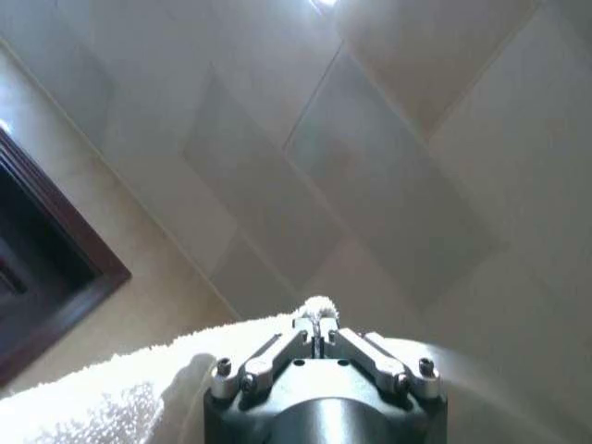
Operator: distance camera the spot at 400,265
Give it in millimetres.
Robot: approximately 935 millimetres
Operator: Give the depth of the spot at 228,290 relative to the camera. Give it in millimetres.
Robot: approximately 1257 millimetres
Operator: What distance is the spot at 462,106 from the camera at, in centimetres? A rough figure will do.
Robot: approximately 75 centimetres
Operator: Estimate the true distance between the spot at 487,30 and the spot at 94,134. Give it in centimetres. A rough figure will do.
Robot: approximately 142 centimetres
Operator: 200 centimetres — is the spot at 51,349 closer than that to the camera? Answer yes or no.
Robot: yes
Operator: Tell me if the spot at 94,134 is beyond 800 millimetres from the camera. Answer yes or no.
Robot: yes
